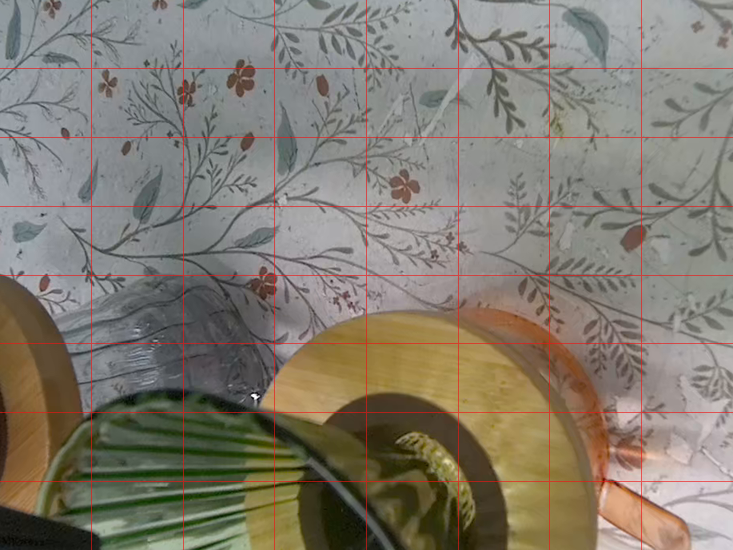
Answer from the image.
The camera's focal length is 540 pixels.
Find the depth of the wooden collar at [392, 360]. Approximately 13.7 centimeters.
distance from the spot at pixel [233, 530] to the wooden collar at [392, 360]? Approximately 5.3 centimeters.
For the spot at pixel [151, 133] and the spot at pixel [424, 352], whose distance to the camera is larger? The spot at pixel [151, 133].
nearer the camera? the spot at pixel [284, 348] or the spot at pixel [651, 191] The spot at pixel [651, 191].
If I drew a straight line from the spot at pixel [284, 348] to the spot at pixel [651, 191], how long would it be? Approximately 18.4 centimeters.
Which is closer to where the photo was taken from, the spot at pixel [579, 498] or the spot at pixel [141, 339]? The spot at pixel [579, 498].
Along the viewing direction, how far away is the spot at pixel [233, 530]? Approximately 13.1 centimeters.
